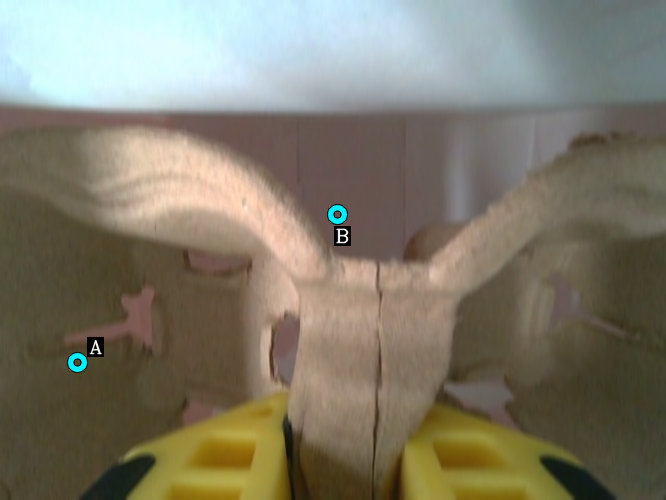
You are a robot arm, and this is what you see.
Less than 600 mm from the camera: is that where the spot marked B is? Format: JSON {"value": true}
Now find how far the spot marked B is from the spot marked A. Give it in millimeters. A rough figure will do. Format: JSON {"value_mm": 161}
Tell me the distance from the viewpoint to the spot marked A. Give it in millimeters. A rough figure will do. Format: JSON {"value_mm": 112}
